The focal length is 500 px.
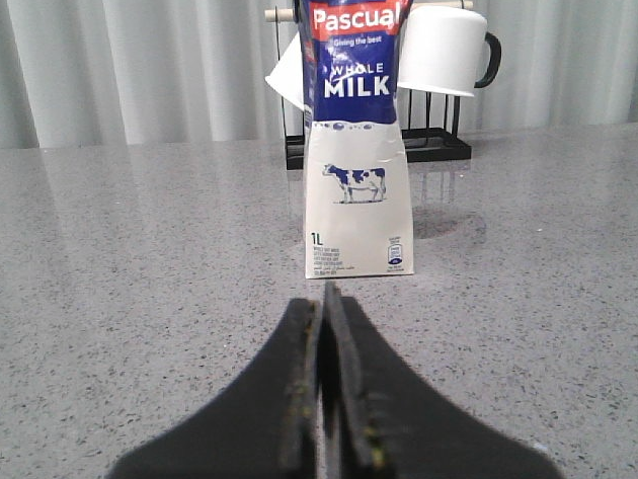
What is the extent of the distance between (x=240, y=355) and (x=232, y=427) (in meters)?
0.209

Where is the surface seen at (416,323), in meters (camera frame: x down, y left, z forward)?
(0.048, -0.056, 0.289)

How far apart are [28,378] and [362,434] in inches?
9.84

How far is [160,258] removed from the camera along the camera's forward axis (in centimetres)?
38.6

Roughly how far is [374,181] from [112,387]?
0.591ft

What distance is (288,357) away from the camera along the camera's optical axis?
0.088 m

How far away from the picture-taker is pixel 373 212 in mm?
313

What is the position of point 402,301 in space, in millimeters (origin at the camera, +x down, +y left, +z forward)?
(38, -52, 312)

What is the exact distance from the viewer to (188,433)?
0.211 feet

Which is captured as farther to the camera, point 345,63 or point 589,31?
point 589,31

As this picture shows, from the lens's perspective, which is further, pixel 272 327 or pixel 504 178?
pixel 504 178

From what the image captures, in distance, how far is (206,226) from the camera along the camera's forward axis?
1.455 ft

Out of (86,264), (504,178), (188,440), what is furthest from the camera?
(504,178)

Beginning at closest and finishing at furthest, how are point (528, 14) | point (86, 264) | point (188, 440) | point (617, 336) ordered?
point (188, 440)
point (617, 336)
point (86, 264)
point (528, 14)

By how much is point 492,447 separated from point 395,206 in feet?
0.839

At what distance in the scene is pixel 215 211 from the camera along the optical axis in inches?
18.83

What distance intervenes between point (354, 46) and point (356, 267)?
14.2 centimetres

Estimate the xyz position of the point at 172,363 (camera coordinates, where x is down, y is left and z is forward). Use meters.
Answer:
(0.065, 0.077, 0.266)

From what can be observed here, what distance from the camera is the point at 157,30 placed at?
710 mm

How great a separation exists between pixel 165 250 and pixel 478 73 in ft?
1.429

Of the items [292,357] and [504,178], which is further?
[504,178]

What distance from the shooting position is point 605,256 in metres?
0.356

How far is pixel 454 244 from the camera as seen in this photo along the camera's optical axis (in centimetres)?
38.5
